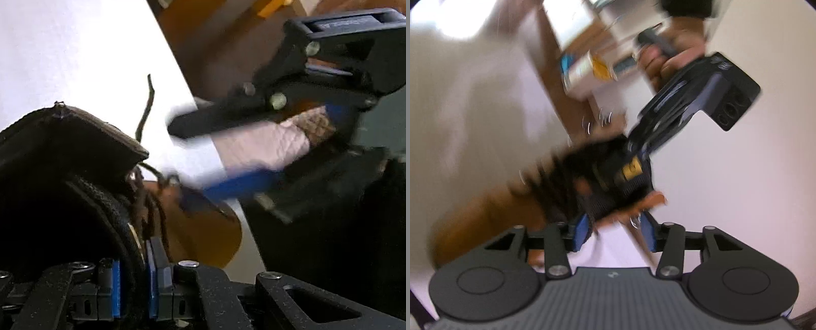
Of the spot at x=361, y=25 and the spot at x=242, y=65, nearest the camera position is the spot at x=361, y=25.
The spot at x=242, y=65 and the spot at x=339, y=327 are 172.4cm apart.
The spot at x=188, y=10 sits 110.0cm from the camera.
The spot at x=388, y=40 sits 15.5cm from the camera.
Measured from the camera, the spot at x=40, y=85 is 29.8cm away.
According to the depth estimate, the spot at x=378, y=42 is 15.5cm from the camera.
